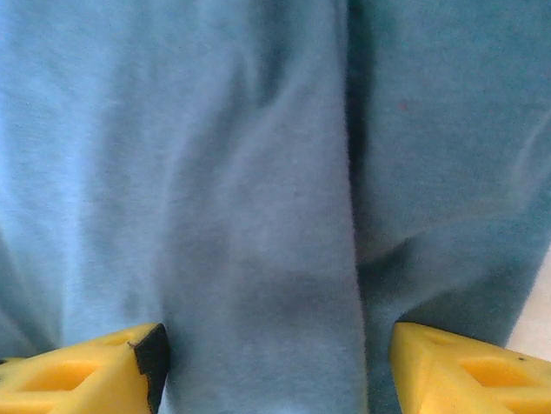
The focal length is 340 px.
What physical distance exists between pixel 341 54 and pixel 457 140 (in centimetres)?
3.3

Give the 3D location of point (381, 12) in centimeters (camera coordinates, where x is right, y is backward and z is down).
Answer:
(2.4, -7.7, -4.4)

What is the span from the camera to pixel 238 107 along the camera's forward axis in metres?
0.085

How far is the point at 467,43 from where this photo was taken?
74 millimetres

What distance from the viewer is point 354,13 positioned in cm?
7.8

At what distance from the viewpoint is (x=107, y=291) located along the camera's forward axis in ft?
0.326

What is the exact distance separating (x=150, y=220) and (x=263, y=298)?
0.125 feet

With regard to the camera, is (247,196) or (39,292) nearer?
(247,196)

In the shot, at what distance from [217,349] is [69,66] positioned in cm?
8.9

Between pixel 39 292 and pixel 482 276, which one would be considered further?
pixel 39 292

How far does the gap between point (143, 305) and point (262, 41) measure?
0.255 ft

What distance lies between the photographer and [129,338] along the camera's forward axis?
8.0cm

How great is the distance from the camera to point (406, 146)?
0.079 m

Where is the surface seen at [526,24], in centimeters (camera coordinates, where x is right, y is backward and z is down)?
(5.1, -7.0, -3.7)

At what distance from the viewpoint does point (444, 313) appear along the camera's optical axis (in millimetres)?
86

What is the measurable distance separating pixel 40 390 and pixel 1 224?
70mm

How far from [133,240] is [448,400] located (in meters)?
0.085

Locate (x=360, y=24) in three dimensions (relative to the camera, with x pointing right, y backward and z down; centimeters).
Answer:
(1.9, -7.8, -4.2)

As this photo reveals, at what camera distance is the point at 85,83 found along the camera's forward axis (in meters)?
0.095

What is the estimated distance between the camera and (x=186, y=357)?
0.310 feet
